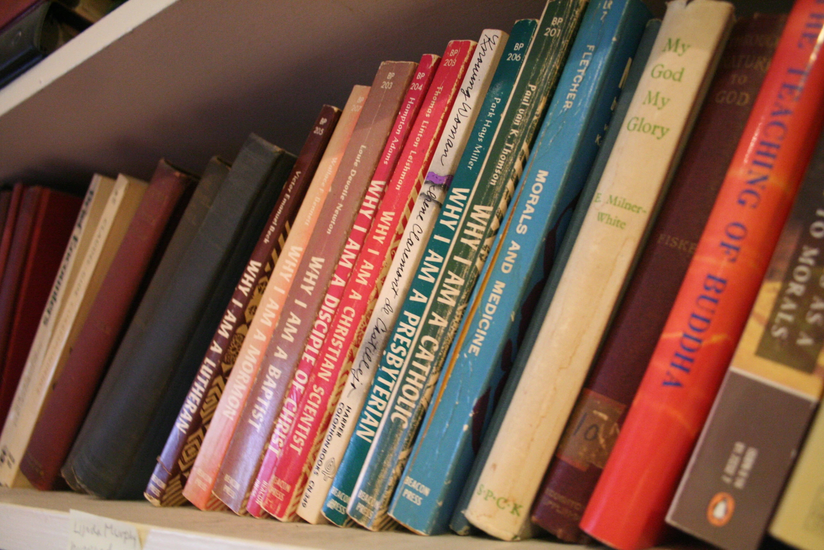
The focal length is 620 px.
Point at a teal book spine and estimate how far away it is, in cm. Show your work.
Position in the image: (540, 312)
Edges: (453, 530), (655, 19)
Size in pixels = √((655 - 453)² + (530 - 19)²) = 549 px
Real size ≈ 19.8 cm
Depth = focal length × real size / size in pixels = 620 × 19.8 / 549 = 22.4 cm
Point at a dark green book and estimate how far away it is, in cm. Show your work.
Position in the image: (174, 332)
Edges: (92, 493), (270, 144)
Size in pixels = √((270 - 92)² + (493 - 144)²) = 392 px
Real size ≈ 19.1 cm
Depth = focal length × real size / size in pixels = 620 × 19.1 / 392 = 30.2 cm
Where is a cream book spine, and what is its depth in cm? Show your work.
Position in the image: (269, 313)
Edges: (193, 501), (361, 86)
Size in pixels = √((361 - 193)² + (501 - 86)²) = 448 px
Real size ≈ 20.5 cm
Depth = focal length × real size / size in pixels = 620 × 20.5 / 448 = 28.4 cm
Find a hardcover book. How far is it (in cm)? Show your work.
Position in the image: (656, 279)
Edges: (549, 531), (767, 15)
Size in pixels = √((767 - 549)² + (531 - 15)²) = 560 px
Real size ≈ 18.6 cm
Depth = focal length × real size / size in pixels = 620 × 18.6 / 560 = 20.6 cm
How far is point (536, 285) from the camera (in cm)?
22.5
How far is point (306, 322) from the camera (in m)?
0.269
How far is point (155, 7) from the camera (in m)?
0.285
